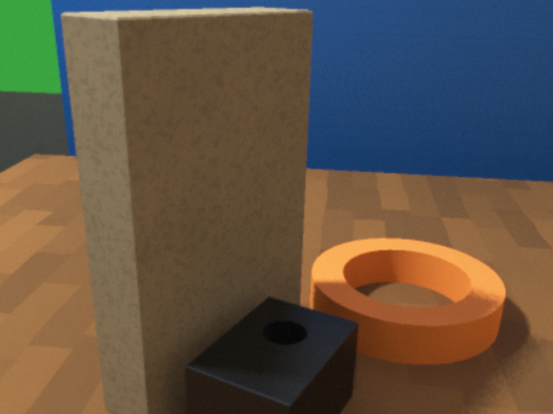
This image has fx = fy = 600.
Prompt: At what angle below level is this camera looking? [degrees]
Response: 20

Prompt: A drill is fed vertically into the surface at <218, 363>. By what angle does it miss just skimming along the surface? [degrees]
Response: 90

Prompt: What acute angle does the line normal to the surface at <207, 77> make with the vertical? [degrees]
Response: 90

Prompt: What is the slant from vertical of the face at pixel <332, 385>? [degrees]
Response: 0

